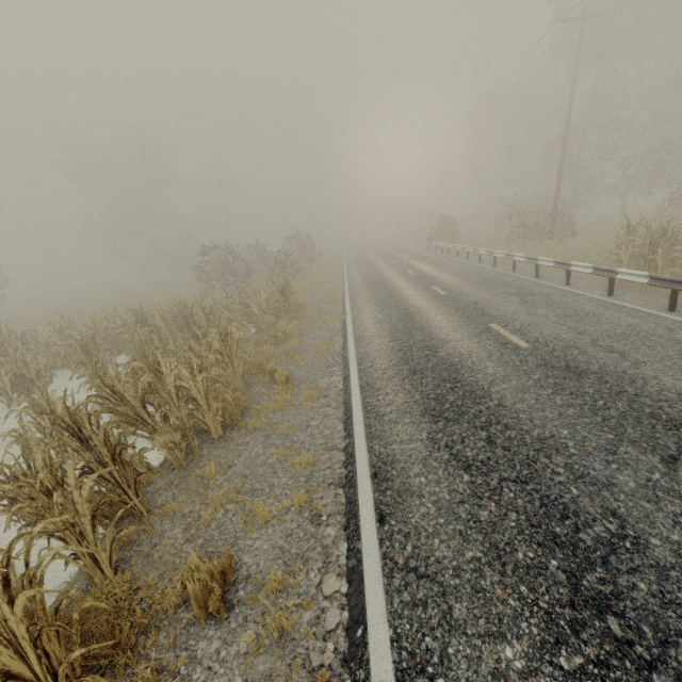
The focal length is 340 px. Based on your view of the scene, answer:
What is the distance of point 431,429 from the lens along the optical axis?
196 inches

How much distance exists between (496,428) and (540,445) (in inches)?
23.4

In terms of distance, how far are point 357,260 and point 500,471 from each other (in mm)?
27828

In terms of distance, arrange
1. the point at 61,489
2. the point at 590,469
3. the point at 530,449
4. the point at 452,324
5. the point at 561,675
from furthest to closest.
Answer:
1. the point at 452,324
2. the point at 530,449
3. the point at 590,469
4. the point at 61,489
5. the point at 561,675

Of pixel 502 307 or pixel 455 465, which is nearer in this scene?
pixel 455 465

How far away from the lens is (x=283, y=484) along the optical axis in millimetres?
4711

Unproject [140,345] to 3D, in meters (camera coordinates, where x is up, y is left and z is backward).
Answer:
(-0.16, 6.59, -11.19)

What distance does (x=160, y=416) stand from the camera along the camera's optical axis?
623cm

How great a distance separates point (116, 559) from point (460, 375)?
18.8ft

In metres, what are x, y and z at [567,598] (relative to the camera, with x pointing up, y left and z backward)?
(-1.99, -1.75, -2.63)

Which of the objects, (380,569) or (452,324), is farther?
(452,324)

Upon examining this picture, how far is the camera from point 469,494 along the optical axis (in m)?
3.75

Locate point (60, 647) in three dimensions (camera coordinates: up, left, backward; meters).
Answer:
(-2.23, 2.04, -2.48)

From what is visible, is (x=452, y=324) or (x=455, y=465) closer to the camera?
(x=455, y=465)

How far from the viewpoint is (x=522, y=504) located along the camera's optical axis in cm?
350

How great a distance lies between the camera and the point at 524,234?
22938 mm

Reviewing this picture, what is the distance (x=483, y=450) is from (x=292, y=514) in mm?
2529

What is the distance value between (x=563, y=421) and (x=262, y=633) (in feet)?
14.0

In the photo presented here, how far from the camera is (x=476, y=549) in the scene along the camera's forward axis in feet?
10.3

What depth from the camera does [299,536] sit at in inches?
152

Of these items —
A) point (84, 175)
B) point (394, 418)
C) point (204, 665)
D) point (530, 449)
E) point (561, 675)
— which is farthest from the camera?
point (84, 175)
